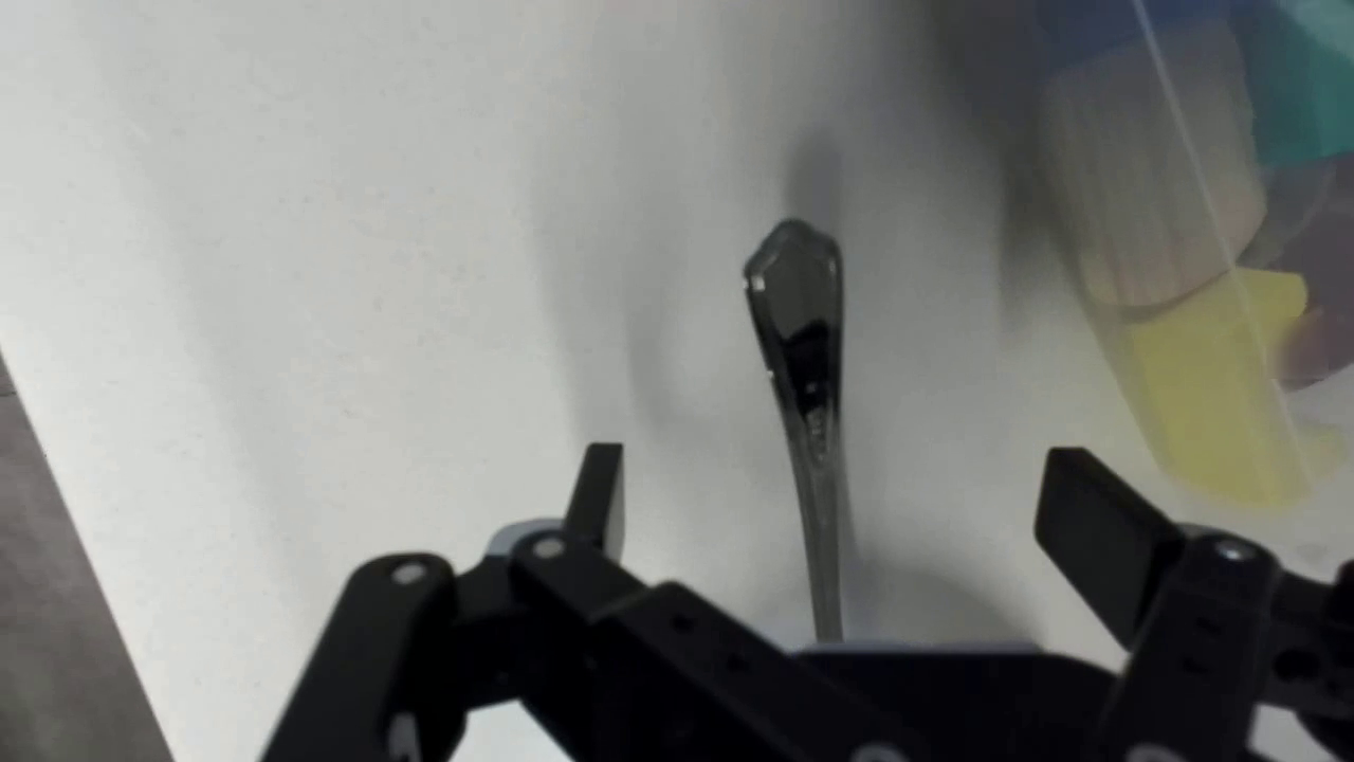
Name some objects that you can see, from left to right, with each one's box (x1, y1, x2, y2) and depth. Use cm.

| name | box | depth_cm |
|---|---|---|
| metal spoon | [744, 220, 847, 642] | 14.5 |
| clear plastic container | [950, 0, 1354, 520] | 20.4 |
| yellow block | [1116, 269, 1347, 507] | 21.8 |
| teal block | [1234, 0, 1354, 167] | 20.1 |

